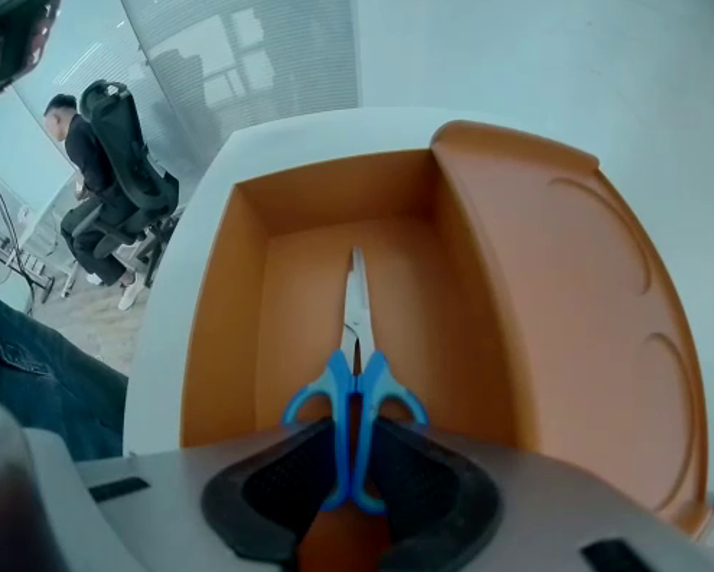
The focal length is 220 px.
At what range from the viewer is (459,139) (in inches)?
4.73

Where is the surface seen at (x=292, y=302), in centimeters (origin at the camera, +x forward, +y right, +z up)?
(14.2, -4.4, -1.1)

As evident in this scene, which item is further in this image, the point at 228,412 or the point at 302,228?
the point at 302,228

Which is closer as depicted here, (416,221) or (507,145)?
(507,145)

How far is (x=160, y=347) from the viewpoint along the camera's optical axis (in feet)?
0.44

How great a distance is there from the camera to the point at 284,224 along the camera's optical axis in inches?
6.61

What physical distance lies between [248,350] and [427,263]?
129 mm

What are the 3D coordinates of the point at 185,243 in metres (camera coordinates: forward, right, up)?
(0.189, -0.175, 0.048)

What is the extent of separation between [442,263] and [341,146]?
0.665 feet

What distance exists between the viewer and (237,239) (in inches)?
5.17

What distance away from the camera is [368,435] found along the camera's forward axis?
91 millimetres

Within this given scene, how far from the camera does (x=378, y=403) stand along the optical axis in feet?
0.32

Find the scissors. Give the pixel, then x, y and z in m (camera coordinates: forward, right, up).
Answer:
[357,399], at (0.107, 0.000, -0.061)

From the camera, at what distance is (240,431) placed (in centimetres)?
9.8

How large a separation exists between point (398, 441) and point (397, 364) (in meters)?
0.05

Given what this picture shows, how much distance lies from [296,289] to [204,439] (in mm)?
105

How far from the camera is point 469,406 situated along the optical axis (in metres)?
0.10

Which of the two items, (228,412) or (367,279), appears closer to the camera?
(228,412)
